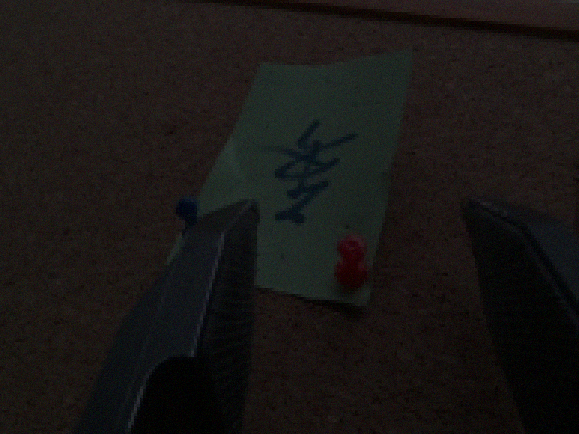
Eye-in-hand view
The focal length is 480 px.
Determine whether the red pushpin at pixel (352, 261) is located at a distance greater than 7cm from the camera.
yes
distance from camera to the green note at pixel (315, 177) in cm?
12.8
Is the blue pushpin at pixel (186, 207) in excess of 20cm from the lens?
no
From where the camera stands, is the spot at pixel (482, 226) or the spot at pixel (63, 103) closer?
spot at pixel (482, 226)
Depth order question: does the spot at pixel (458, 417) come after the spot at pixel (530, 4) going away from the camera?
no
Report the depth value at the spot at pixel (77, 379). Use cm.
10.5
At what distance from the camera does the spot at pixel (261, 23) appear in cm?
18.0
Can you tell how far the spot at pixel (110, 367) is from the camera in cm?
6.0
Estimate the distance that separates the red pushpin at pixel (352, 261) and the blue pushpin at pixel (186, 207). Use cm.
4.1
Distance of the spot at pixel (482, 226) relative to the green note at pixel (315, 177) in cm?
4.9
